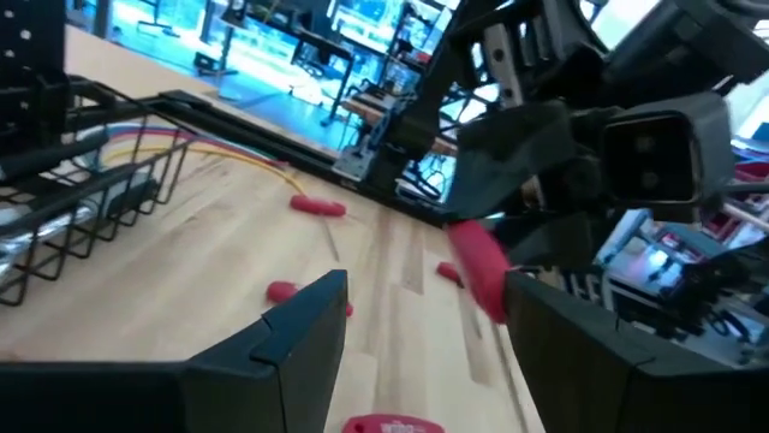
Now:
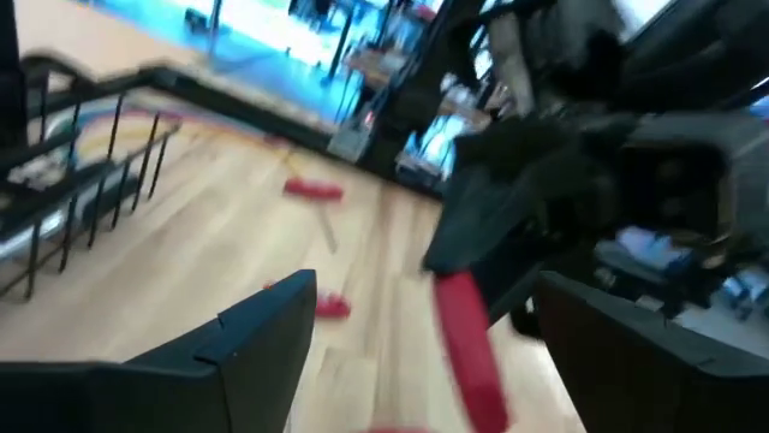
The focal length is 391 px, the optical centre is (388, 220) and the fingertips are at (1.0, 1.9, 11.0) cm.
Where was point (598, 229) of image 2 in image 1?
[589, 199]
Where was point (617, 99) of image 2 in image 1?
[598, 102]
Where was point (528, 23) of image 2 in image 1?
[516, 33]
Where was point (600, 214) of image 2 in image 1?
[589, 187]
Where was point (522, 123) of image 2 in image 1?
[518, 108]
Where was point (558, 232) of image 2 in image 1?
[553, 210]
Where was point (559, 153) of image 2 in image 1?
[552, 126]
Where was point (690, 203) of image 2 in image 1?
[666, 173]
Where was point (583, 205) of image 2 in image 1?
[573, 177]
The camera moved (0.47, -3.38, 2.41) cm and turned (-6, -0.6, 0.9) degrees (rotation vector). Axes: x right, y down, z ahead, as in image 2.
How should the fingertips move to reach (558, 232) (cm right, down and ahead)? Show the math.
In image 1: (553, 210)
Lens distortion: small
With the camera's turn undone = (553, 210) rotated by (6, 0.6, -0.9) degrees = (559, 166)
Shift in y = 166 - 232 = -66 px
Pixels from centre = 166 - 220 = -54 px
Depth = (focal length * move down - pixels from centre * move ahead) / shift = (391 * (-3.38) - (-54) * 2.41) / (-66) = (-1321.58 - (-130.14)) / (-66) = -1191.44 / (-66) = 18.1 cm
Right of the camera = (x - centre x) * depth / focal length = (558 - 388) * 18.1 / 391 = 7.9 cm
Down from the camera = (y - centre y) * depth / focal length = (232 - 220) * 18.1 / 391 = 0.6 cm
From the fingertips = (right, down, depth) - fingertips = (7.9, 0.6, 18.1) - (1.0, 1.9, 11.0) = (6.9, -1.3, 7.1) cm
Would the fingertips close on that exact spot? no
